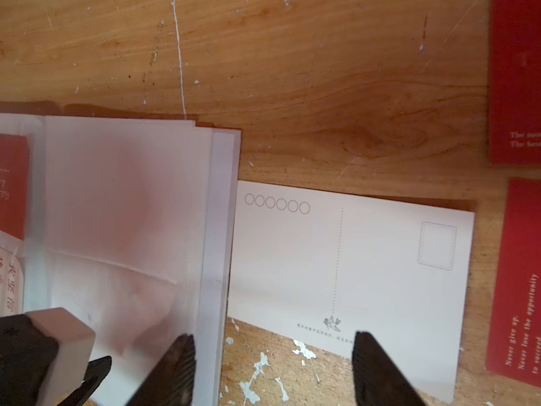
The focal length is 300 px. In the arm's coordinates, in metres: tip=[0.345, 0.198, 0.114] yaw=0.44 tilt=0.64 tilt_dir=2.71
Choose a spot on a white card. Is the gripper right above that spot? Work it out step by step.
White card: pixel (343, 265)
Where the gripper would land: (346, 271)
Gap right in the image ≈ -0.002 m
Gap up in the image ≈ 0.003 m
Image right, in the arm's axes = (cos(yaw), sin(yaw)) = (cos(0.44), sin(0.44)) = (0.905, 0.426)
Image up, in the arm's axes = (-sin(yaw), cos(yaw)) = (-0.426, 0.905)
Move = gap right * image right + gap up * image up = -0.002 * (0.905, 0.426) + 0.003 * (-0.426, 0.905) = (-0.003, 0.002) m
New position = tip + move = (0.345, 0.198) + (-0.003, 0.002) = (0.342, 0.200) m
Length of the move = sqrt((-0.003)^2 + 0.002^2) = 0.004 m
Lined up (within 0.02 m)? 0.004 < 0.02, so yes
